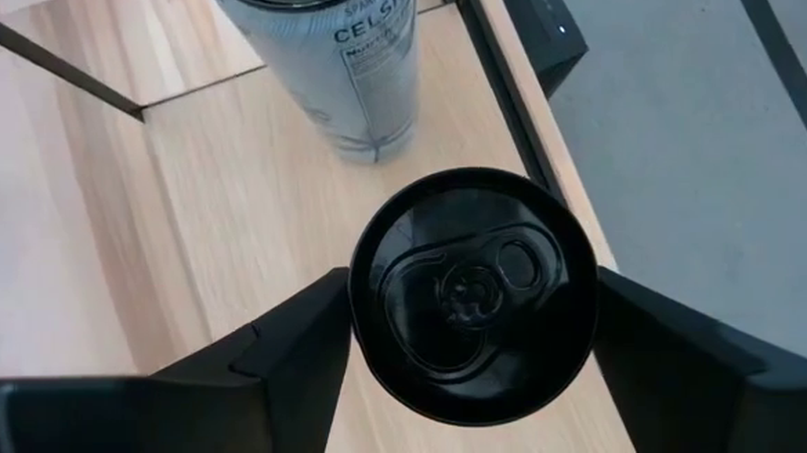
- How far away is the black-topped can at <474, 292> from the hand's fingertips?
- Estimated at 15 millimetres.
